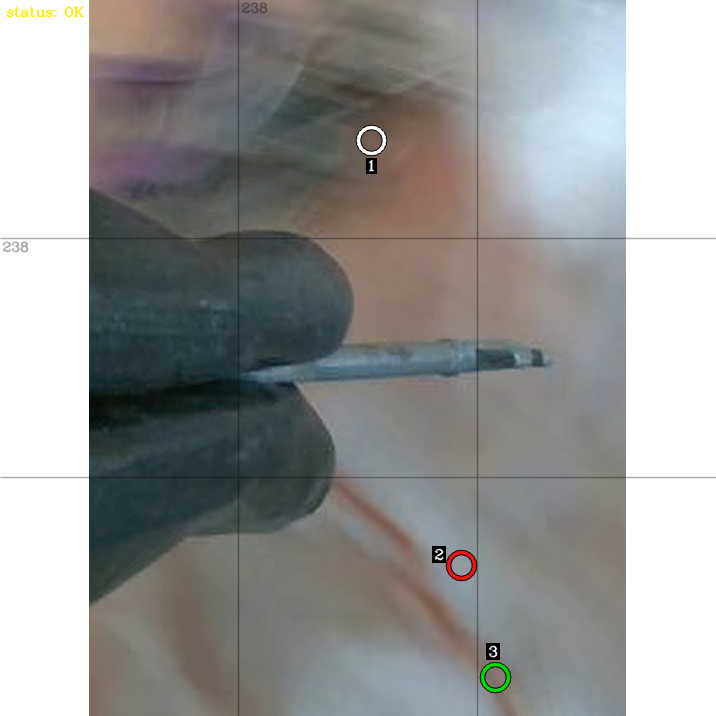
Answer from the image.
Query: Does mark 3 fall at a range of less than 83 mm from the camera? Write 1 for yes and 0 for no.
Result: 0
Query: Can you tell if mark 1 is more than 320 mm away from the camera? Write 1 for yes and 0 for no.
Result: 0
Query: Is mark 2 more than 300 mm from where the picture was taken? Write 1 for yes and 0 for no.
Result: 0
